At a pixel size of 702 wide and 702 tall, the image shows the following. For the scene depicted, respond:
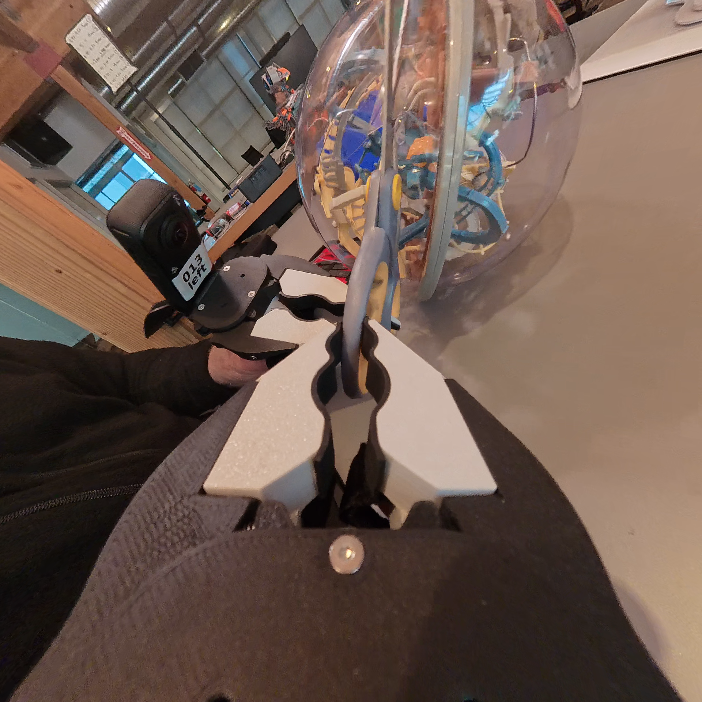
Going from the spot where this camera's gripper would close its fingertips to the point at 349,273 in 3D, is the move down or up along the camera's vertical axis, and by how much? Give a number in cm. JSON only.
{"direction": "up", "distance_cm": 9.5}

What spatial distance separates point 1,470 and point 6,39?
5.893m

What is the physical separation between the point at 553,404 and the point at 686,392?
53 millimetres

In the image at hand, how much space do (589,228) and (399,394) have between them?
0.796 ft

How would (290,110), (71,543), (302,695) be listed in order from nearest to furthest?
(302,695)
(71,543)
(290,110)

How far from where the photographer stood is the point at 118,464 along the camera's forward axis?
235 mm

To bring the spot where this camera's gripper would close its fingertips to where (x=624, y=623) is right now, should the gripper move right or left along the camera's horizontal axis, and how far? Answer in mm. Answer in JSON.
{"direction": "right", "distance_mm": 42}

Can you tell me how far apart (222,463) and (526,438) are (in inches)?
6.61

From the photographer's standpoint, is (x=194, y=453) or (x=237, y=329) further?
(x=237, y=329)

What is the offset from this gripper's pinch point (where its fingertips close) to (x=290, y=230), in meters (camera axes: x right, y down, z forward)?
(-0.164, -0.310, 0.639)

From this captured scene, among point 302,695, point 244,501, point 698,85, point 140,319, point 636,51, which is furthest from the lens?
point 140,319

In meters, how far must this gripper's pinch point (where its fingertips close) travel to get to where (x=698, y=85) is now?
0.362

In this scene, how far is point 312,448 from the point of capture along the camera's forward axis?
7.2 cm

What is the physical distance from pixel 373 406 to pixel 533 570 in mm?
207

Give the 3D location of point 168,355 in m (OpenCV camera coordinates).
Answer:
(-0.233, 0.005, 0.376)

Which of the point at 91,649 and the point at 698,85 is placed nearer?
the point at 91,649

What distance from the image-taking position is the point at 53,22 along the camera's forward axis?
337.2 centimetres

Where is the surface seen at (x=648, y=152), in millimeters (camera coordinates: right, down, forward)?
(237, -158, 234)

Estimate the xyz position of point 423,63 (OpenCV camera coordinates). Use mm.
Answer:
(33, -132, 135)

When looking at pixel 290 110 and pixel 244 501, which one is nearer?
pixel 244 501

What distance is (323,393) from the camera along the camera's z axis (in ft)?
0.331

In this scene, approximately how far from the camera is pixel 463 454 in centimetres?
7.1

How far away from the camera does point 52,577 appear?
175 millimetres

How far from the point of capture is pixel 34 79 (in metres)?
3.527

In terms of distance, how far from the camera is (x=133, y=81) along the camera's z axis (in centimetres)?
486.3

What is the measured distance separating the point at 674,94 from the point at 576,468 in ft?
1.115

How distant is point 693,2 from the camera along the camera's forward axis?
29.6 cm
